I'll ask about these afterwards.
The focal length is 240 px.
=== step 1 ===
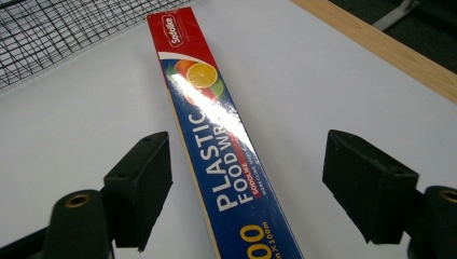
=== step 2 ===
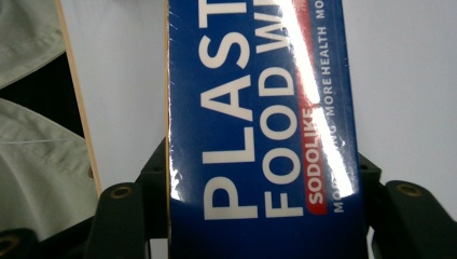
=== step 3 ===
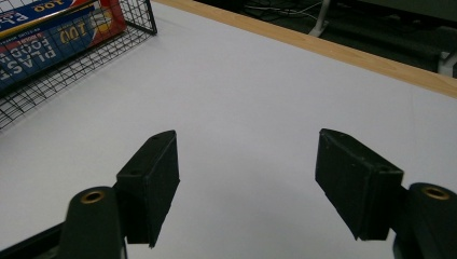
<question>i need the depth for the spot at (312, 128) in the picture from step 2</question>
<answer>Its depth is about 70 mm.</answer>
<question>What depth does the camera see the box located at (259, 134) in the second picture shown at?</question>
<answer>It's about 70 mm away.</answer>
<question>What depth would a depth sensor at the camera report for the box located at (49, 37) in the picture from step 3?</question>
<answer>Estimated at 286 mm.</answer>
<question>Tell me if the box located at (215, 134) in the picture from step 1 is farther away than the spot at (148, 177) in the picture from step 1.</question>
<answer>yep</answer>
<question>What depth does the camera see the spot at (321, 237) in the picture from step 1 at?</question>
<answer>I'd estimate 205 mm.</answer>
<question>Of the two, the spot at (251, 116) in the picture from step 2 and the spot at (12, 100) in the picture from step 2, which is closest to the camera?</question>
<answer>The spot at (251, 116) in the picture from step 2, I think.</answer>
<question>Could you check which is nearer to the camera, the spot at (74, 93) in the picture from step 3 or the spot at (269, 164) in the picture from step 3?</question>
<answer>Closer: the spot at (269, 164) in the picture from step 3</answer>
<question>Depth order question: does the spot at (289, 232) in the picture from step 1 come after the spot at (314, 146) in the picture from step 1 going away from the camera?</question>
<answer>nope</answer>
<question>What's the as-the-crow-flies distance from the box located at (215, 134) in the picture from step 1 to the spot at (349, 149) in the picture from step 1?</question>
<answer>About 119 mm apart.</answer>
